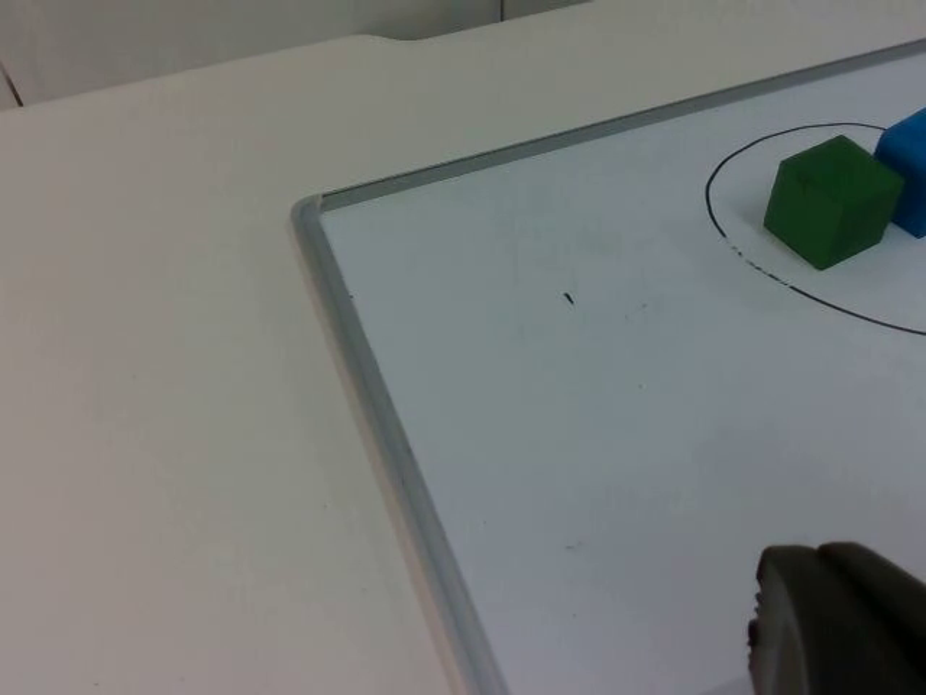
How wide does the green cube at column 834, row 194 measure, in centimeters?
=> approx. 7.7 cm
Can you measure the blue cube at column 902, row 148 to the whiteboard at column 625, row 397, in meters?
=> approx. 0.228 m
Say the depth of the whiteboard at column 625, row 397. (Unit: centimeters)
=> approx. 47.6 cm
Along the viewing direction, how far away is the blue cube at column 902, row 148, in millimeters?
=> approx. 525 mm
